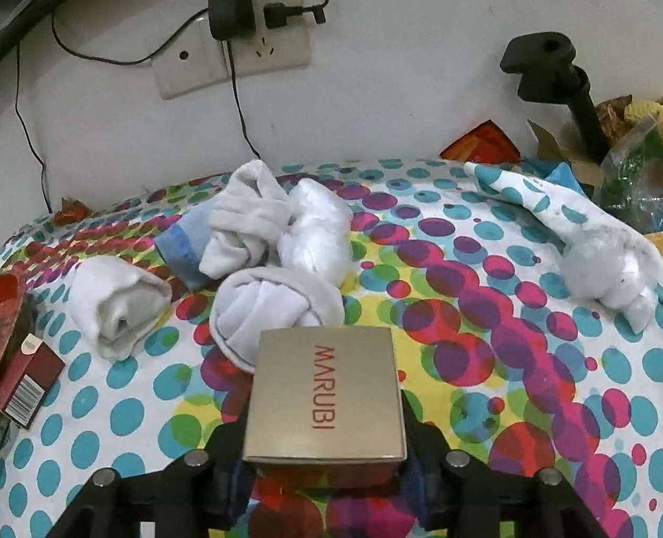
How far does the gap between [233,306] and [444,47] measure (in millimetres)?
315

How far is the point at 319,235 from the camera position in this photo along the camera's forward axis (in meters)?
0.181

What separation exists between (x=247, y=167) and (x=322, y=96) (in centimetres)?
17.3

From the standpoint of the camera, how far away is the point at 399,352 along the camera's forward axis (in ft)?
0.503

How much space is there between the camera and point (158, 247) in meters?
0.187

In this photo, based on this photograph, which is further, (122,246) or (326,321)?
(122,246)

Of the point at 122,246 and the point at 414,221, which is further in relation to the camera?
the point at 122,246

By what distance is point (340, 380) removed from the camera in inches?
3.60

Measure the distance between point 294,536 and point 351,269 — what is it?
0.155 m

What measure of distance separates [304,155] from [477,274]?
239 millimetres

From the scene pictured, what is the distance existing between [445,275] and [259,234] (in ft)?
0.374

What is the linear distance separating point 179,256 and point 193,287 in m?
0.025

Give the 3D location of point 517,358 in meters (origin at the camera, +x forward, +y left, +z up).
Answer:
(0.140, -0.095, -0.043)

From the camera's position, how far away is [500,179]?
0.751 feet

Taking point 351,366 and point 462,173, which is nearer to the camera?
point 351,366

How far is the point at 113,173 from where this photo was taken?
1.165 feet

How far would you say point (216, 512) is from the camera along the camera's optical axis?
2.18 inches

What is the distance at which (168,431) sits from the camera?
0.421 ft

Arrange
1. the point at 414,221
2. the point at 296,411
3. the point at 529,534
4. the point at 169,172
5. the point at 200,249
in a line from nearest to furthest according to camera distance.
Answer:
the point at 529,534 → the point at 296,411 → the point at 200,249 → the point at 414,221 → the point at 169,172

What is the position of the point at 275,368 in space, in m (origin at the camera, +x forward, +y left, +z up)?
(0.095, 0.017, -0.030)

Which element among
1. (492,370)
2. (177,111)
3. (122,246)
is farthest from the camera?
(177,111)

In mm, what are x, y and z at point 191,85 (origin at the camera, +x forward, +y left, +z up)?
(287, 148, 206)

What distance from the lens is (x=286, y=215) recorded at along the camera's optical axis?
0.184 metres
